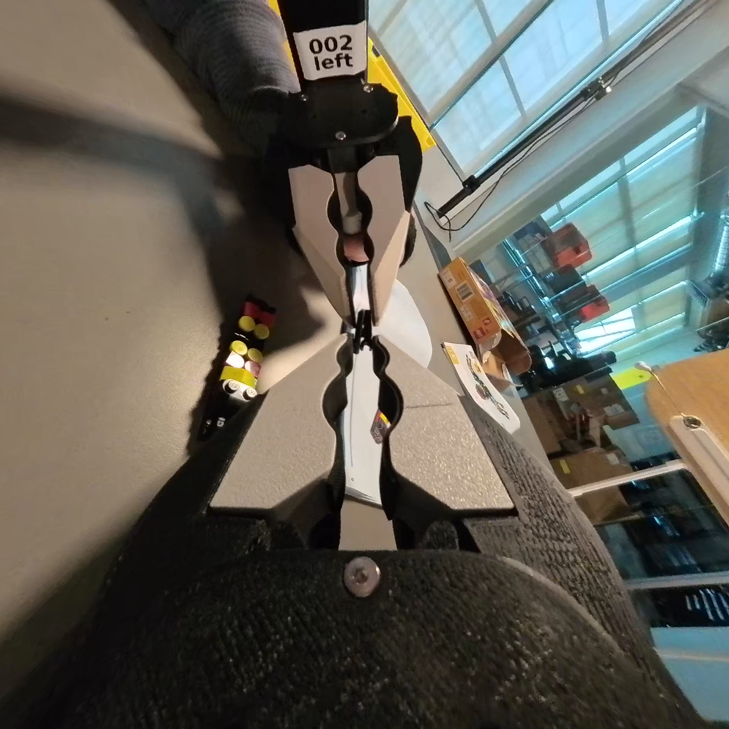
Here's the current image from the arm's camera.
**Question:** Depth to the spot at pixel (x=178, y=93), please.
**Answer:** 22.2 centimetres

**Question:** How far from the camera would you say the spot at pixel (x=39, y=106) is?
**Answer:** 13.8 centimetres

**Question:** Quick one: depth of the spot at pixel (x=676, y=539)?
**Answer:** 475.7 centimetres

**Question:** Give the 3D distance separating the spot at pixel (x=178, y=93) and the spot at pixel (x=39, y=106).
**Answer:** 11.8 centimetres

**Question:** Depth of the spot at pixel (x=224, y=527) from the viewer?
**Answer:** 6.1 centimetres

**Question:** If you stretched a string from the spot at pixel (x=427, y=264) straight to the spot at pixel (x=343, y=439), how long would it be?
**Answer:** 42.4 centimetres

